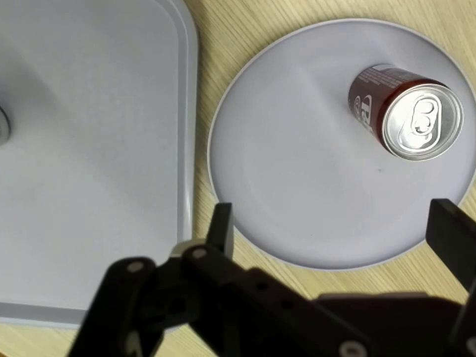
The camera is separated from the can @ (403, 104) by 23.8 centimeters.
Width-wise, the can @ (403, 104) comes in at 5.4 centimeters.
